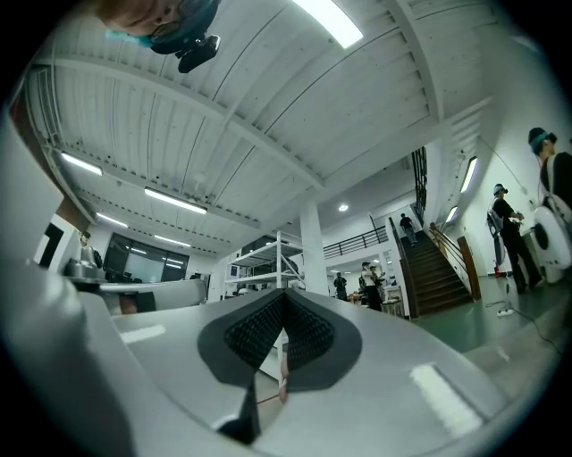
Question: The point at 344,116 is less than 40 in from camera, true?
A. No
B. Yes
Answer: A. No

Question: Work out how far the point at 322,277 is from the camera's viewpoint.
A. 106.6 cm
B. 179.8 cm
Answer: B. 179.8 cm

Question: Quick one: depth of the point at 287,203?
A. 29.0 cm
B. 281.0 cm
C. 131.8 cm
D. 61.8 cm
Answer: B. 281.0 cm

